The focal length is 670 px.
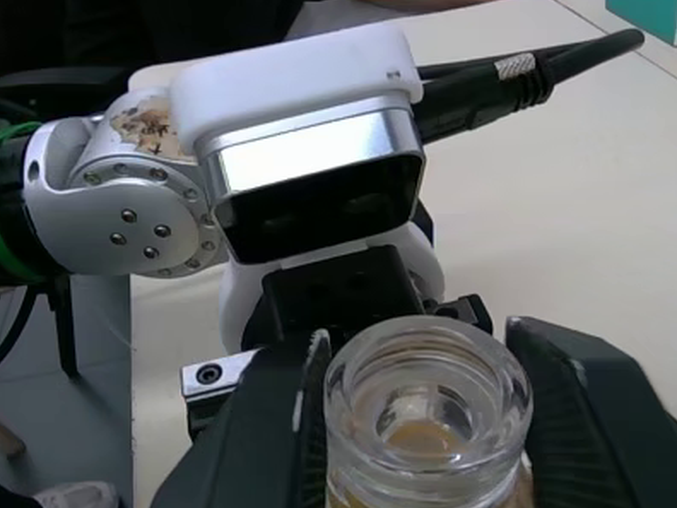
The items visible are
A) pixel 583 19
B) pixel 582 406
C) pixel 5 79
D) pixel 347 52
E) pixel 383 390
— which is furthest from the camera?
pixel 5 79

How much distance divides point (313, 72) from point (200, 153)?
0.024m

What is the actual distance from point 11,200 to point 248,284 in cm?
10.8

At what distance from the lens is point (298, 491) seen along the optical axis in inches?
2.42

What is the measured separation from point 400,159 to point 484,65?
42 mm

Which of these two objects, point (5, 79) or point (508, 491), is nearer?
point (508, 491)

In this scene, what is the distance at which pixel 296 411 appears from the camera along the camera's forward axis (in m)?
0.071

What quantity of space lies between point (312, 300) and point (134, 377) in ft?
0.624

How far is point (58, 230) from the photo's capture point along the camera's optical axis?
23.2 centimetres

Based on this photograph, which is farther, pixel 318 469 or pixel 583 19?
pixel 583 19

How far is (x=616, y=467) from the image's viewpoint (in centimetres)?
6.2

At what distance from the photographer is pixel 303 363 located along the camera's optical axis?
0.082 metres

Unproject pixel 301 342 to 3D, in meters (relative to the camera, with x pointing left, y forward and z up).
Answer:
(0.005, 0.087, -0.011)

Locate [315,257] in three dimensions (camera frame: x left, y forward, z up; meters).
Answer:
(0.005, 0.155, -0.001)

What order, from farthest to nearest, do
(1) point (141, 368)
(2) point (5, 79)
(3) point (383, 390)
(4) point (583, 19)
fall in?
(2) point (5, 79), (4) point (583, 19), (1) point (141, 368), (3) point (383, 390)

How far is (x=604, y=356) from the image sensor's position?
76mm

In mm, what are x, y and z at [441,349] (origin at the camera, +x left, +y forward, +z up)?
(-14, 92, -13)

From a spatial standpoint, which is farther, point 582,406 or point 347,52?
point 347,52

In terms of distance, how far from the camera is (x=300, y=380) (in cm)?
7.7

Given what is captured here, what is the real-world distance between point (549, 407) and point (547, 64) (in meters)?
0.095

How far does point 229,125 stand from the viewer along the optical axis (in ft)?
0.380

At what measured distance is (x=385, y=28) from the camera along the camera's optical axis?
0.381 ft

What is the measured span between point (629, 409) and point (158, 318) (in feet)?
0.999
